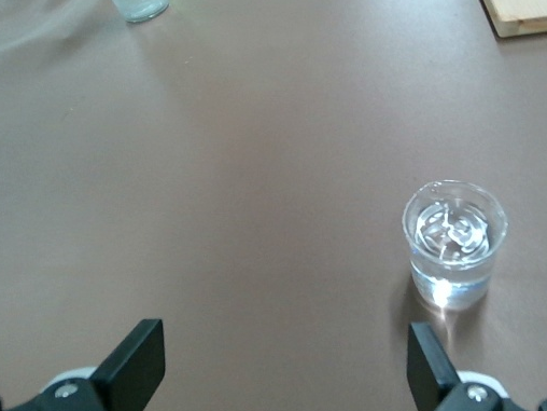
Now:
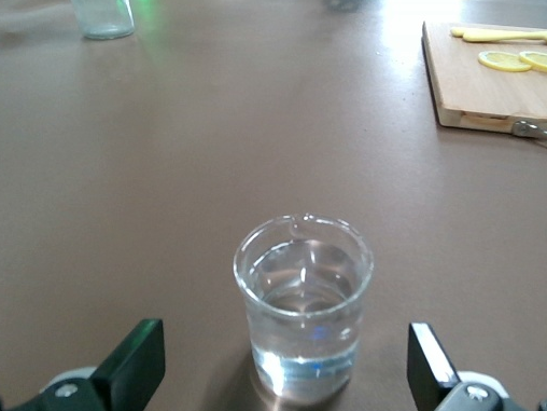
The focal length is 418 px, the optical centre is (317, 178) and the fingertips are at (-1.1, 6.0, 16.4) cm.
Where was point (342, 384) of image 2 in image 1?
[484, 293]
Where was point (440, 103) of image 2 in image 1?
[495, 14]
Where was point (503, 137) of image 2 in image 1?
out of view
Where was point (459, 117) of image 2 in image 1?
[517, 26]
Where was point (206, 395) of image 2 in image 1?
[390, 315]
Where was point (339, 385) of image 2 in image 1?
[482, 293]
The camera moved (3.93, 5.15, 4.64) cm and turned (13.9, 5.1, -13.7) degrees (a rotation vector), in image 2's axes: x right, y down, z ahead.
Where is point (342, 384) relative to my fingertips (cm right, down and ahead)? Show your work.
Match in image 1: (484, 293)
Lens distortion: small
With the camera's turn undone = (484, 293) rotated by (-13.9, -5.1, 13.7) degrees = (412, 443)
Disparity in x = 412 - 342 = 70 px
Pixels from centre = 412 - 317 = 95 px
Depth = (focal length × move right - pixels from centre × move ahead) / disparity = (418 × 3.93 - 95 × 4.64) / 70 = (1642.74 - 440.8) / 70 = 1201.94 / 70 = 17.2 cm
Right of the camera = (x - centre x) × depth / focal length = (342 - 317) × 17.2 / 418 = 1.0 cm
Down from the camera = (y - centre y) × depth / focal length = (384 - 178) × 17.2 / 418 = 8.5 cm
From the fingertips = (right, down, depth) - fingertips = (1.0, 8.5, 17.2) - (-1.1, 6.0, 16.4) = (2.1, 2.5, 0.8) cm
Is that point where the fingertips would close? no
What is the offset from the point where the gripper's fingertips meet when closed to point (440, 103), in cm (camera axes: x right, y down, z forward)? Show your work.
Match in image 1: (495, 14)
Lens distortion: small
With the camera's turn undone = (495, 14) rotated by (-13.9, -5.1, 13.7) degrees = (464, 163)
Disparity in y = 163 - 103 = 60 px
Pixels from centre = 163 - 178 = -15 px
Depth = (focal length × move down - pixels from centre × move ahead) / disparity = (418 × 5.15 - (-15) × 4.64) / 60 = (2152.7 - (-69.6)) / 60 = 2222.3 / 60 = 37.0 cm
Right of the camera = (x - centre x) × depth / focal length = (440 - 317) × 37.0 / 418 = 10.9 cm
Down from the camera = (y - centre y) × depth / focal length = (103 - 178) × 37.0 / 418 = -6.6 cm
From the fingertips = (right, down, depth) - fingertips = (10.9, -6.6, 37.0) - (-1.1, 6.0, 16.4) = (12.0, -12.6, 20.6) cm
Is that point where the fingertips would close? no
